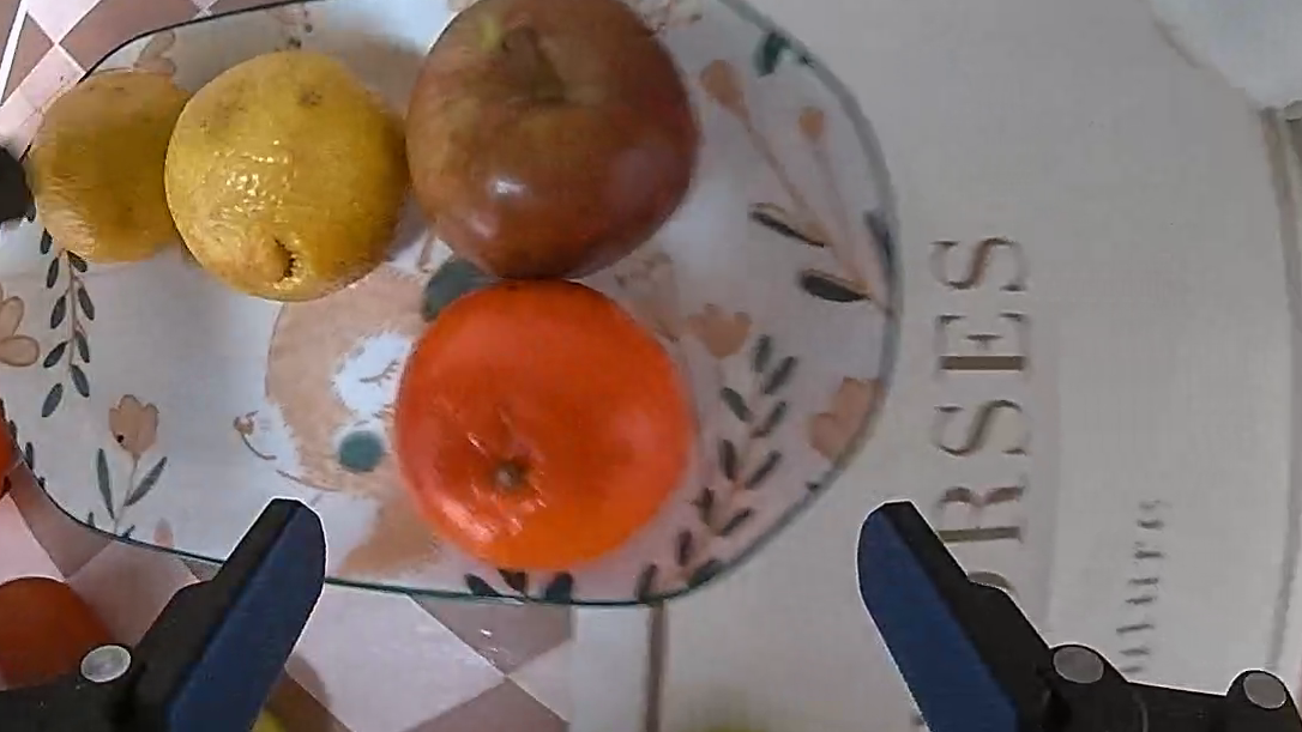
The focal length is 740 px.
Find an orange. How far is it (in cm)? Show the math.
Position in the image: (547, 423)
Edges: (426, 332), (648, 524)
Size in pixels = sqrt((648 - 426)^2 + (524 - 332)^2) = 294 px
Physical size: about 5.9 cm
Depth = focal length * physical size / size in pixels = 740 * 5.9 / 294 = 14.9 cm
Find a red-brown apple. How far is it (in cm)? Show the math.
Position in the image: (553, 129)
Edges: (406, 144), (695, 119)
Size in pixels = sqrt((695 - 406)^2 + (144 - 119)^2) = 290 px
Physical size: about 6.0 cm
Depth = focal length * physical size / size in pixels = 740 * 6.0 / 290 = 15.3 cm
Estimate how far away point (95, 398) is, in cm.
20.2
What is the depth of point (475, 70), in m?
0.14
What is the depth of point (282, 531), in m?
0.10
